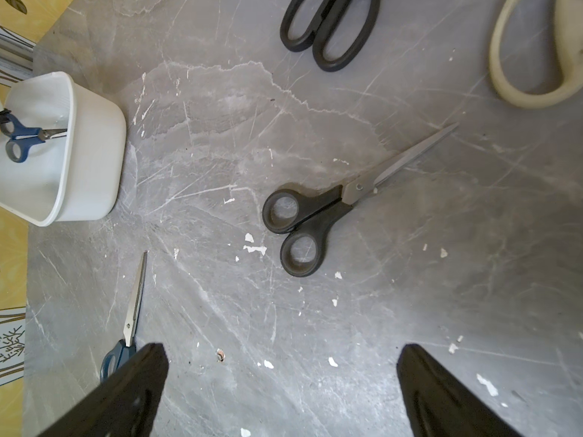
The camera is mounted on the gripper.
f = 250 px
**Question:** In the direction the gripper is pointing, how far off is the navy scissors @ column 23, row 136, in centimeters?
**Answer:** about 28.1 cm

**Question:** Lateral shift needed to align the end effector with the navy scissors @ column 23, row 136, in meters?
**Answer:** left: 0.341 m

